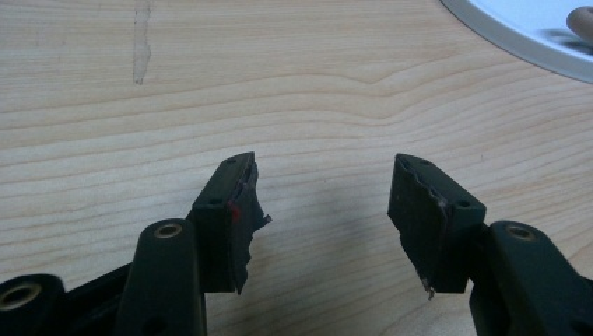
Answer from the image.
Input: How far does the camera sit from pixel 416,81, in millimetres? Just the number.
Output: 167
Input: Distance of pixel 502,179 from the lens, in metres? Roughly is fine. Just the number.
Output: 0.14
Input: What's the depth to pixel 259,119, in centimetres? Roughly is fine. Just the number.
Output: 15
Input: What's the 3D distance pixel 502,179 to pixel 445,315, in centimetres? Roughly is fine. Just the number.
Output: 7
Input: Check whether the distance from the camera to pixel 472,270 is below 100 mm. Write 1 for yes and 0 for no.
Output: 1
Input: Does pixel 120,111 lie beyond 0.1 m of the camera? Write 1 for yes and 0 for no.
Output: 1
